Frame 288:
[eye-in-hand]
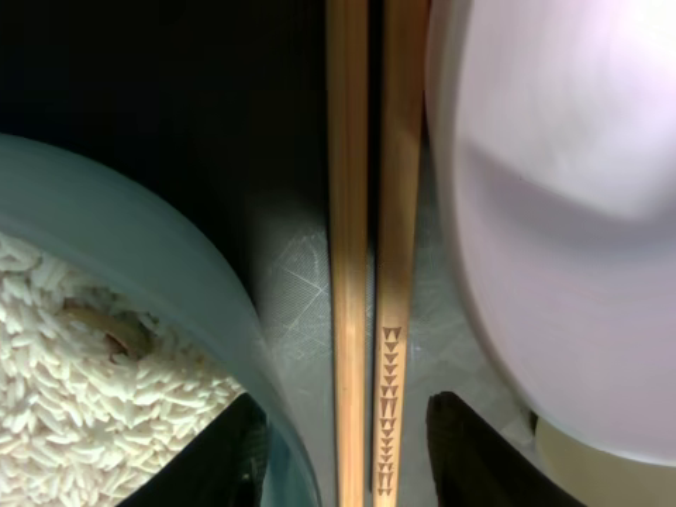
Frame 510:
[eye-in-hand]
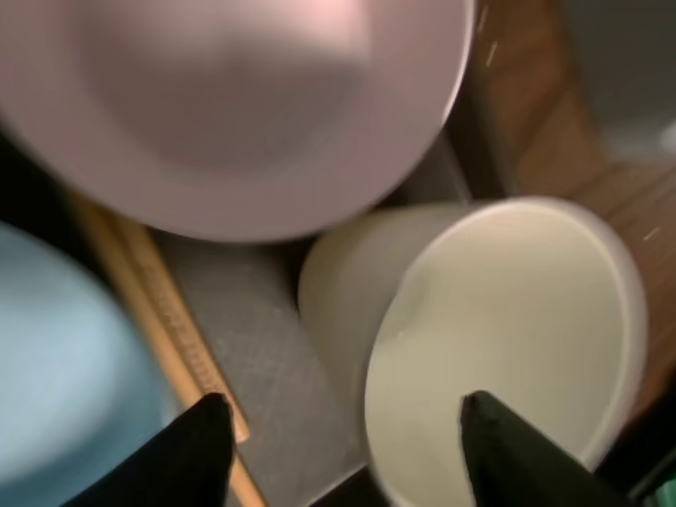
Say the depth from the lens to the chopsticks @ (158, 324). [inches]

6.1 in

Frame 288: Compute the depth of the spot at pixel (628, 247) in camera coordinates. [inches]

4.1 in

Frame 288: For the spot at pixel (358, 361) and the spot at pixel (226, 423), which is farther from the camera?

the spot at pixel (358, 361)

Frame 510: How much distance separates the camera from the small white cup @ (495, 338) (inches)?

5.8 in

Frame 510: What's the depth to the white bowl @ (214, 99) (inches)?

5.9 in

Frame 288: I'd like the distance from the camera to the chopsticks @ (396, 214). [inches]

3.7 in

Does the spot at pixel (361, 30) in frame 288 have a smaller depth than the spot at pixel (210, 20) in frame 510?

yes

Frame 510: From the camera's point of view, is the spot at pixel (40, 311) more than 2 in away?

yes

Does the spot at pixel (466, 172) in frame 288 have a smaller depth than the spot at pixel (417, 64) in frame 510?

yes

